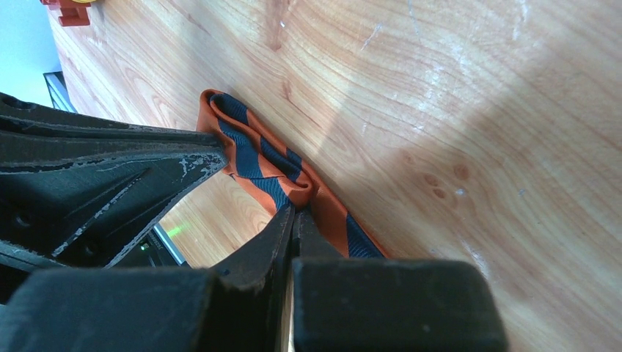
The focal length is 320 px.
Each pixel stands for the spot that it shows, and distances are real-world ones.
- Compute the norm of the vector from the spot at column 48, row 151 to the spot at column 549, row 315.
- Somewhere around 17.7 centimeters.
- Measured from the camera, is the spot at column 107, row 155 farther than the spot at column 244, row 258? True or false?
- true
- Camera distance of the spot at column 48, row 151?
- 11.1 centimeters, roughly.
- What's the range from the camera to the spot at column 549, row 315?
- It's roughly 9.8 centimeters from the lens.
